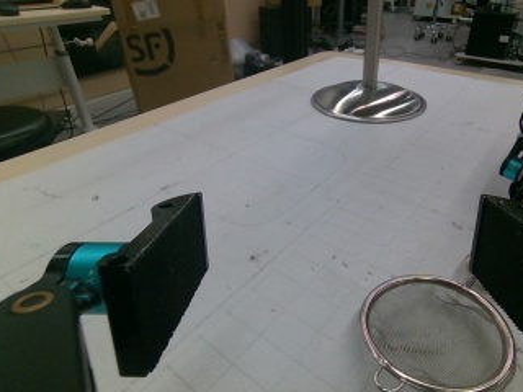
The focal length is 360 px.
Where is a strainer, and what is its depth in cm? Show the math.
Location: (437, 332)
Edges: (365, 333), (510, 333)
Size in pixels = 510 − 365 = 145 px
Real size ≈ 7.2 cm
Depth = focal length × real size / size in pixels = 360 × 7.2 / 145 = 17.9 cm
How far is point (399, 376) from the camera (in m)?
0.164
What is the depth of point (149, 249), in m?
0.072
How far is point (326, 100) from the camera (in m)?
0.462
